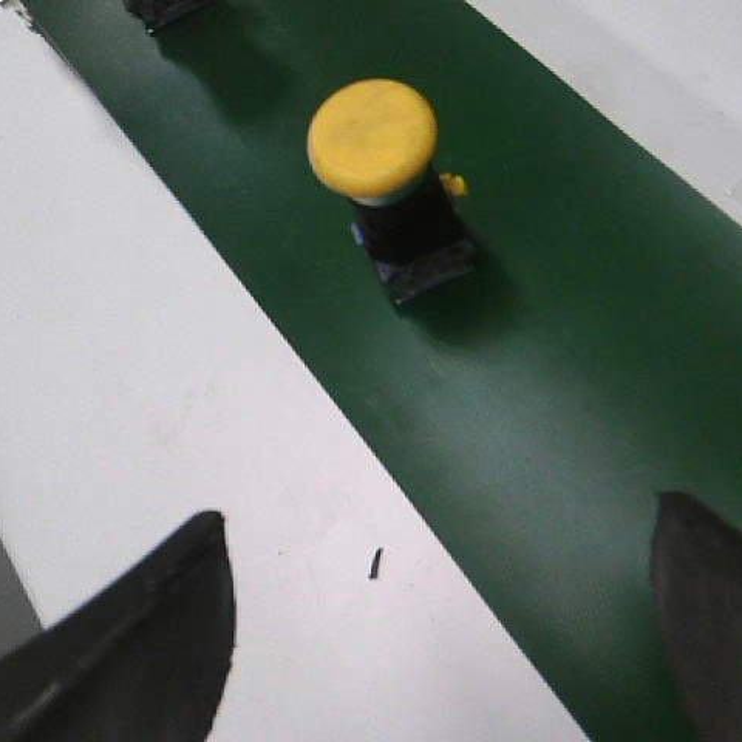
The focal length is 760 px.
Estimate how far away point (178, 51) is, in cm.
34.6
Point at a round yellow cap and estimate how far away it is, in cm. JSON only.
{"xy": [371, 135], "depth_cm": 18.3}
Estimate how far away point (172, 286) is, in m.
0.38
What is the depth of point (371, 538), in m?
0.32
